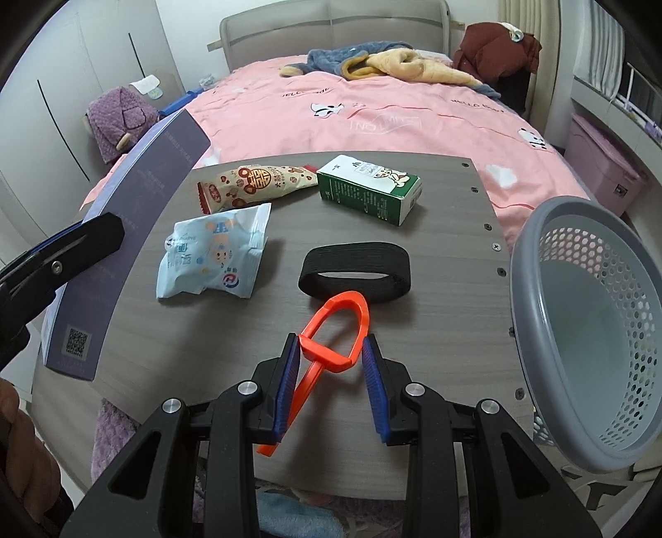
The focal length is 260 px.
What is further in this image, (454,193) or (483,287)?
(454,193)

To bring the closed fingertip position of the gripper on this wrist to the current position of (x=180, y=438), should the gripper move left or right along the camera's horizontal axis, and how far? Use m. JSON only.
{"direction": "left", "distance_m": 0.045}

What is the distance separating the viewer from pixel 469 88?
0.71 m

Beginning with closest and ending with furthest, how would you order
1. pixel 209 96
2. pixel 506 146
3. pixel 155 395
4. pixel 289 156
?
pixel 155 395 → pixel 289 156 → pixel 506 146 → pixel 209 96

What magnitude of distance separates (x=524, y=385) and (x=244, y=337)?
0.623ft

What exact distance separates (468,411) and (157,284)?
0.23m

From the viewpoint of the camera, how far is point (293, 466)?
0.371 ft

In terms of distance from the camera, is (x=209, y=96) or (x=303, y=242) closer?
(x=303, y=242)

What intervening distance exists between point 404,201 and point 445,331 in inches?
3.78

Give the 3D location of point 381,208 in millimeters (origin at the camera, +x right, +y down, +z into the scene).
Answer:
(39, -54, 191)

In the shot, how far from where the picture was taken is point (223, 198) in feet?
0.69

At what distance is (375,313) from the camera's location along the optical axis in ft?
0.53

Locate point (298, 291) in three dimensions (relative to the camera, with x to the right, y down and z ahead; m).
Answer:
(-0.023, 0.009, 0.176)

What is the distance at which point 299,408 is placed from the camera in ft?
0.36

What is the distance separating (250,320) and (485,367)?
0.16m

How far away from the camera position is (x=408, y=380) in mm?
87

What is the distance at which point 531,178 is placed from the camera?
1.102 ft

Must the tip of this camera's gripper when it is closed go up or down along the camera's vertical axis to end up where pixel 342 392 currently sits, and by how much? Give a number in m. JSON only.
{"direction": "down", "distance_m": 0.029}

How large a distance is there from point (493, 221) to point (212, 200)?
0.26 metres

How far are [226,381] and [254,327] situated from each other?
4.2 centimetres

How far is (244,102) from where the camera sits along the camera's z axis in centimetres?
70.8

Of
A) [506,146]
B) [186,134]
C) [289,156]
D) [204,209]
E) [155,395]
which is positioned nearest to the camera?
[186,134]

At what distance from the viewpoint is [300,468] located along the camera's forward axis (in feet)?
0.37

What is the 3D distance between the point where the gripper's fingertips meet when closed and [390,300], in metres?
0.05

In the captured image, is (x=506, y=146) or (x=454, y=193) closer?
(x=454, y=193)

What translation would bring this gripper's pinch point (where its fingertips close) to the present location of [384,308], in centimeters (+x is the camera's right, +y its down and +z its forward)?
(3.3, -1.6, 3.1)

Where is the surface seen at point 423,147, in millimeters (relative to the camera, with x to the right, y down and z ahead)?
(158, -222, 375)
